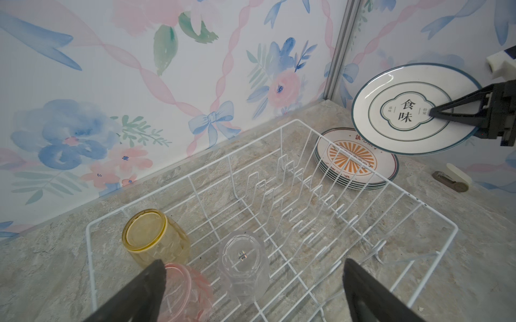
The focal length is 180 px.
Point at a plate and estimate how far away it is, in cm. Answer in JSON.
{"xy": [393, 103], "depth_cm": 39.1}
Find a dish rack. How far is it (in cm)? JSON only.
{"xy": [264, 190], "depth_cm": 44.2}
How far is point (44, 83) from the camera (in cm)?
30.3
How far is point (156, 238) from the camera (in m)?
0.26
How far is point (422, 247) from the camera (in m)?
0.36
